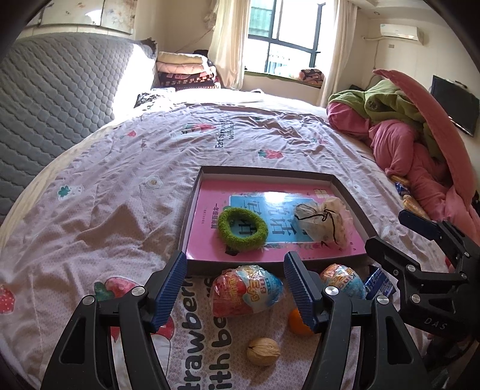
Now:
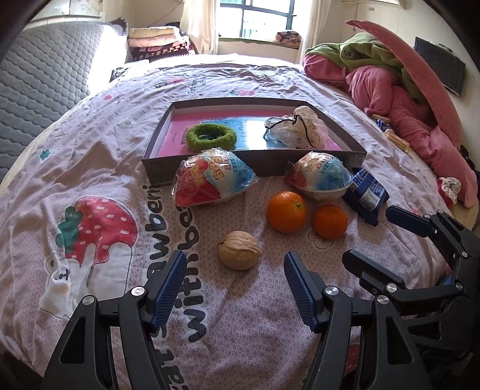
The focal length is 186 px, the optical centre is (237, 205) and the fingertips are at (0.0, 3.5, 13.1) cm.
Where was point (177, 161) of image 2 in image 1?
[212, 265]
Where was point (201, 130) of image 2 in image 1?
[232, 215]
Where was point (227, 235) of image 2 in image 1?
[256, 343]
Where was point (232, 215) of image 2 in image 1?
[260, 319]
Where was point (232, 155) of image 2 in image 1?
[267, 275]
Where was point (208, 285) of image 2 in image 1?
[236, 375]
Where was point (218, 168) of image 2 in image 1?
[255, 292]
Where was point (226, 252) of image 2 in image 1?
[254, 357]
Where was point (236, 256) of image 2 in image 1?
[262, 360]
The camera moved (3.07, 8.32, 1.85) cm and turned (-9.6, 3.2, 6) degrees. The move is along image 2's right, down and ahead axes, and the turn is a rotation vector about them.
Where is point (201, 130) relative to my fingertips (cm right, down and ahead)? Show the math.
Same point in image 1: (232, 215)
Lens distortion: too large to triangulate
Depth ≈ 26.0 cm
Right of the camera ≈ -5.3 cm
Down from the camera ≈ -11.4 cm
Offset = (right, down, depth) − fingertips = (-5.3, -11.4, 26.0) − (0.0, 3.5, 13.1) = (-5.3, -14.9, 12.9) cm
Between the fingers? no
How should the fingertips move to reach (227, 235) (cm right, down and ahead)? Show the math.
Same point in image 1: (256, 343)
Lens distortion: too large to triangulate
Depth ≈ 14.9 cm
Right of the camera = (x − centre x) × depth / focal length = (227 − 237) × 14.9 / 186 = -0.8 cm
Down from the camera = (y − centre y) × depth / focal length = (235 − 205) × 14.9 / 186 = 2.4 cm
Offset = (right, down, depth) − fingertips = (-0.8, 2.4, 14.9) − (0.0, 3.5, 13.1) = (-0.8, -1.1, 1.8) cm
Between the fingers? no
